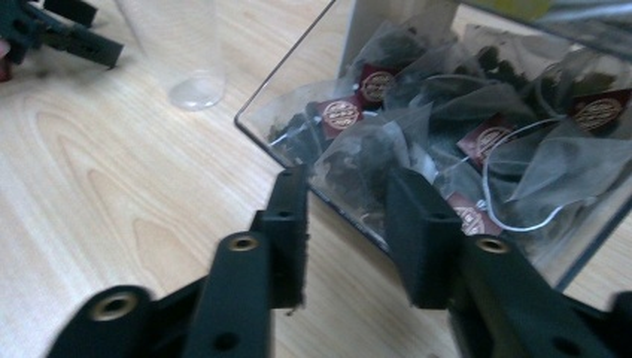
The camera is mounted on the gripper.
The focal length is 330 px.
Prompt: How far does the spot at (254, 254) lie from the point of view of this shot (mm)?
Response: ~67mm.

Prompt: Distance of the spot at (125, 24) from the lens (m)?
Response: ~0.346m.

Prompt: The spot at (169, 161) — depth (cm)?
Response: ~22.7cm.

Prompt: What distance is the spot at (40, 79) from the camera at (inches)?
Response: ~11.2in.

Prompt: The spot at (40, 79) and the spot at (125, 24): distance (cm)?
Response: ~10.7cm.

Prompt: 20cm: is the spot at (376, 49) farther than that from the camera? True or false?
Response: False.

